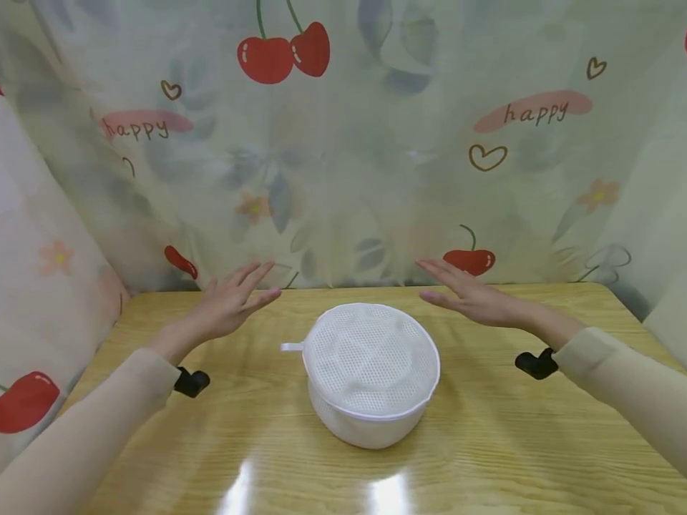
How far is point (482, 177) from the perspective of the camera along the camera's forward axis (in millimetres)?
613

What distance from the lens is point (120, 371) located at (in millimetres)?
360

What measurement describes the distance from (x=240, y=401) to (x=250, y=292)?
0.21m

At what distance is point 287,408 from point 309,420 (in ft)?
0.13

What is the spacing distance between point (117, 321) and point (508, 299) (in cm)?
71.3

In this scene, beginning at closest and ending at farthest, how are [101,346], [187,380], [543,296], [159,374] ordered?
[159,374]
[187,380]
[101,346]
[543,296]

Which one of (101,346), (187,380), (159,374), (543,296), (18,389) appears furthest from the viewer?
(543,296)

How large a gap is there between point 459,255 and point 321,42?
482 mm

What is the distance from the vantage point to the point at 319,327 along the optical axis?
49.2 centimetres

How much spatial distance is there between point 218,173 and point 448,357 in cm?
52.7

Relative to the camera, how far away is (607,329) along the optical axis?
0.70 m

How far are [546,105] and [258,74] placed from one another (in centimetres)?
41.7

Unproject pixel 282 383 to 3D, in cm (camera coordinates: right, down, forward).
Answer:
(-10.2, 23.3, 58.5)

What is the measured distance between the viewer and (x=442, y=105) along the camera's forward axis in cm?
53.4

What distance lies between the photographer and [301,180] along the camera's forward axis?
624 millimetres

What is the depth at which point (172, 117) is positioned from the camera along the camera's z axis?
1.733 ft

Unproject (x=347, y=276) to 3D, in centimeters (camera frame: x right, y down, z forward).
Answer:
(0.7, 4.4, 76.5)

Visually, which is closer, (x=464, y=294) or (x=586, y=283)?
(x=464, y=294)

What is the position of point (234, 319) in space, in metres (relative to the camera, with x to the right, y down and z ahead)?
(-0.146, 0.092, 0.465)

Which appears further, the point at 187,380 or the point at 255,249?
the point at 255,249

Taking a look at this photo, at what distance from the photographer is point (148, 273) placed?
75.0cm

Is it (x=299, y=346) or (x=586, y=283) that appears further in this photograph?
(x=586, y=283)

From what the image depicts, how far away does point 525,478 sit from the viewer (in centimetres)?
47.4
